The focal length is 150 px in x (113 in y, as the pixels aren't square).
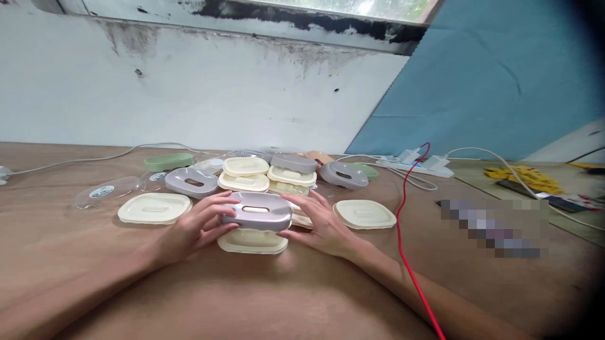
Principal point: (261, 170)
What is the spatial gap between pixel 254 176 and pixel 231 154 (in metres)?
0.149

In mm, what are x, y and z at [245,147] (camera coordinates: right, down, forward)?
(-62, -121, 591)

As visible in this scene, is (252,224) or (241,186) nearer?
(252,224)

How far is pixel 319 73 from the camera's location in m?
0.428

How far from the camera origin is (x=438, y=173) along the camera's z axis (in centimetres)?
56.0

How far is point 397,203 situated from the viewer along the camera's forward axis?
0.415 metres

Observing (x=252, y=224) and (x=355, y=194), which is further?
(x=355, y=194)

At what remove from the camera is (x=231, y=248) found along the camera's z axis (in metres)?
0.269

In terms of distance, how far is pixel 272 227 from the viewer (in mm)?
253

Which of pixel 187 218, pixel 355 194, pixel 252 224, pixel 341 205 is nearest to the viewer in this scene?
pixel 187 218

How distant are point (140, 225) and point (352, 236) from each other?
403mm

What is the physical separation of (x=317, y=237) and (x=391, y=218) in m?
0.245

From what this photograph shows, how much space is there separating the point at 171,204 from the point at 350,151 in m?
0.703

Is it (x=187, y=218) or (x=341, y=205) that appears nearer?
(x=187, y=218)

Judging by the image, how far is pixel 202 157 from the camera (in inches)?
19.92

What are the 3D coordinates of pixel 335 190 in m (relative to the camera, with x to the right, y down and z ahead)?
(0.214, 0.077, 0.432)

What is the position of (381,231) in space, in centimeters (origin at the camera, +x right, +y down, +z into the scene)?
(26.3, 17.6, 32.9)

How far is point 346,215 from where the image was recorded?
1.147ft

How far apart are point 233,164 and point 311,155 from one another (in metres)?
0.270

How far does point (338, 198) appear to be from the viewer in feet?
1.338

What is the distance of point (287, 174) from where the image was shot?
1.381 ft

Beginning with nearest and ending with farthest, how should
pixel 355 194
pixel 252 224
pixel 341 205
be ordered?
pixel 252 224 < pixel 341 205 < pixel 355 194

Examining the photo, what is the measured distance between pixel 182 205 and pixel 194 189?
0.052m
